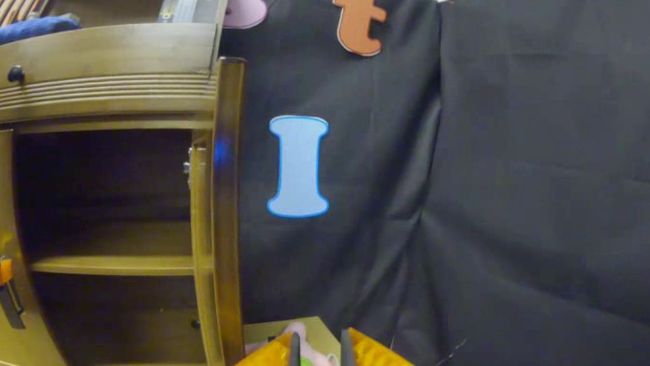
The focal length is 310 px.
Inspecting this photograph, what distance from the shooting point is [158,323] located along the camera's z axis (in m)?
0.582

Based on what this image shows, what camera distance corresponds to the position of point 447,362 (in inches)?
32.25

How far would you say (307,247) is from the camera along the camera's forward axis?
2.879 feet

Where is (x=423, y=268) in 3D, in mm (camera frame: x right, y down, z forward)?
(345, 326, 980)

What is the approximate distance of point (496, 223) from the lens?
74.5 cm

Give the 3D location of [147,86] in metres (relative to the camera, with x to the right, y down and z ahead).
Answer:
(-0.206, -0.135, 0.303)

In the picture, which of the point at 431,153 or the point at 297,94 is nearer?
the point at 297,94

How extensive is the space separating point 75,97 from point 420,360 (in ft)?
4.287

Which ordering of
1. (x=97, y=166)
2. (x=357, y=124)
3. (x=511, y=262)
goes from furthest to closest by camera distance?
(x=357, y=124), (x=511, y=262), (x=97, y=166)

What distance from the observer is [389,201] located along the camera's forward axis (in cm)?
96.2

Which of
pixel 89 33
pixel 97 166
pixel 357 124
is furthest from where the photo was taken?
pixel 357 124

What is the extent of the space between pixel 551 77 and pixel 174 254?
94.9cm

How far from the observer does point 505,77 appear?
2.389 feet

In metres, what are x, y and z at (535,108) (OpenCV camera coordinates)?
(0.556, -0.236, 0.651)

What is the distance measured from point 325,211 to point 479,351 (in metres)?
0.690

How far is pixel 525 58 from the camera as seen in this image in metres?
0.662

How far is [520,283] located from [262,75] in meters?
0.932

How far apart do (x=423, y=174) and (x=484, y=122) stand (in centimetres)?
27.9

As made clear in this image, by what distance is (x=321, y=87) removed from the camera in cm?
83.4

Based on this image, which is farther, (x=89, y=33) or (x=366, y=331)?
(x=366, y=331)

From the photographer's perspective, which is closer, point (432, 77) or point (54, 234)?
point (54, 234)

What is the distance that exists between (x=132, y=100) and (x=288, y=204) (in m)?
0.581

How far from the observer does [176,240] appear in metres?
0.470
